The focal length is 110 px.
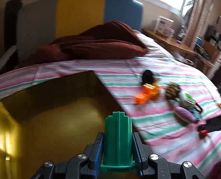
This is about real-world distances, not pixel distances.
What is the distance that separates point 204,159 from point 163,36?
49.50 inches

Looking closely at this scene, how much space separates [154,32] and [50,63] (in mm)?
1160

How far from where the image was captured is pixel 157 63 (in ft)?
1.711

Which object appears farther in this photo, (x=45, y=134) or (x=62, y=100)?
(x=62, y=100)

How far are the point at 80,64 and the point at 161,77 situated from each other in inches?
12.75

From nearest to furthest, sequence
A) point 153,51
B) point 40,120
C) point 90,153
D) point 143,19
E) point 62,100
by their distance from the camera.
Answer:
1. point 90,153
2. point 40,120
3. point 62,100
4. point 153,51
5. point 143,19

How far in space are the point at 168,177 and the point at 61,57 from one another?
470mm

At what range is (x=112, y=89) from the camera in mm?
324

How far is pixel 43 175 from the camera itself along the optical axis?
4.6 centimetres

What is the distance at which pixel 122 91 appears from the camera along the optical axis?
0.324 m

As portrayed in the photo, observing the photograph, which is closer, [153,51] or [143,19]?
[153,51]

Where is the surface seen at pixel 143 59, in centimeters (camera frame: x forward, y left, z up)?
(51.3, -15.4, 14.6)

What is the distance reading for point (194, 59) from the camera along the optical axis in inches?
55.69

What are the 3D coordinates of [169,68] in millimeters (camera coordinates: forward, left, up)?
(514, -298, 119)

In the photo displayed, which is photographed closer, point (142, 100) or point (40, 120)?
point (40, 120)

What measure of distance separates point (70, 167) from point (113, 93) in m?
0.260

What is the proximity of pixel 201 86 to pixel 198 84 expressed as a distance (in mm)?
28

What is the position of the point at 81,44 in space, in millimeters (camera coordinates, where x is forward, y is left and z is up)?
(427, 120, 188)

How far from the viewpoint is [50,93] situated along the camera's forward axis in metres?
0.262

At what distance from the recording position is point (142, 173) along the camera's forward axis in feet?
0.180

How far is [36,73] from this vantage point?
1.119 feet

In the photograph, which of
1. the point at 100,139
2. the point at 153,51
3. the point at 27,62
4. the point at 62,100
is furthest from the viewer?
the point at 27,62

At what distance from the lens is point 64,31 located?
76.2 centimetres
